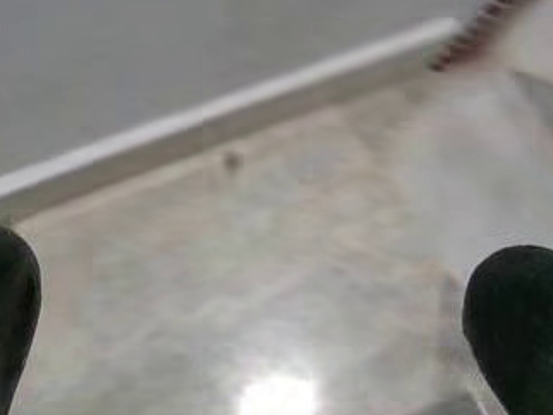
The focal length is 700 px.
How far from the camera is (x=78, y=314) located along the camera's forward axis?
657mm

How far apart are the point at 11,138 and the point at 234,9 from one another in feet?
0.652

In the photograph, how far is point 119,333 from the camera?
661 millimetres

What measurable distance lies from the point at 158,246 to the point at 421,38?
1.126ft

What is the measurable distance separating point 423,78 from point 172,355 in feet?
1.396

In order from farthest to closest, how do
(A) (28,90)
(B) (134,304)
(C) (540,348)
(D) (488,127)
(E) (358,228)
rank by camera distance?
(D) (488,127)
(E) (358,228)
(B) (134,304)
(A) (28,90)
(C) (540,348)

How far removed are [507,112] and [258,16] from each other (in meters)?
0.418

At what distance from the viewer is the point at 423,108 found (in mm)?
808

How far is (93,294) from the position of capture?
0.666 meters

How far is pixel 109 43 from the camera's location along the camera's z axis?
0.465 m

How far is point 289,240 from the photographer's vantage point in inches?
28.53

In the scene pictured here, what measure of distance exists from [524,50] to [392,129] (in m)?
0.215

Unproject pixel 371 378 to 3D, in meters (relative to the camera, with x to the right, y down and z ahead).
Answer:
(0.094, 0.170, 0.700)

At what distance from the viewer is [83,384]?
2.099 ft

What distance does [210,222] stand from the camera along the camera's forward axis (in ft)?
2.336

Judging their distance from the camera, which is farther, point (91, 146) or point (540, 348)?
point (91, 146)

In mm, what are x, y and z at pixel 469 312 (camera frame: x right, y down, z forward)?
(28, 16, 106)

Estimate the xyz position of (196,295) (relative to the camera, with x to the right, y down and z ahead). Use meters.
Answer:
(-0.079, 0.088, 0.688)

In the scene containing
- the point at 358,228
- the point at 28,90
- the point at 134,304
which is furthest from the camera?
the point at 358,228

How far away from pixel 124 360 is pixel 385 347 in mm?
260

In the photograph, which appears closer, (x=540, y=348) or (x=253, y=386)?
(x=540, y=348)

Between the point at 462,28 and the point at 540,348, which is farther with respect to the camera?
the point at 462,28

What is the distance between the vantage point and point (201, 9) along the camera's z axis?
48.1 cm
